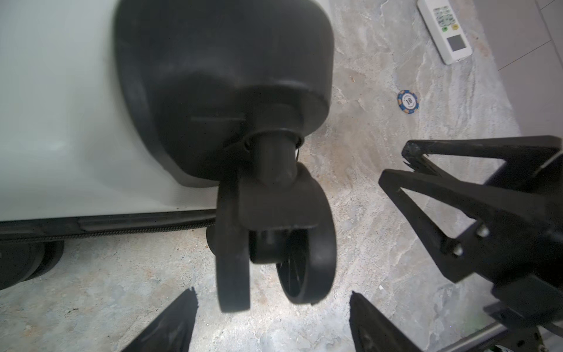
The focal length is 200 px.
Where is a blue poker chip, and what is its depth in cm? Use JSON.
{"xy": [407, 99], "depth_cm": 34.8}
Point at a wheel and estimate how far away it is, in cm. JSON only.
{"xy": [53, 247], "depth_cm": 20.4}
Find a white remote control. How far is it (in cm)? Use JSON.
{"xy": [446, 32], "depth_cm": 37.4}
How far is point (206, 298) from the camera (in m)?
0.24
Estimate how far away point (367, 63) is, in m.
0.34
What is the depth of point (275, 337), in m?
0.24
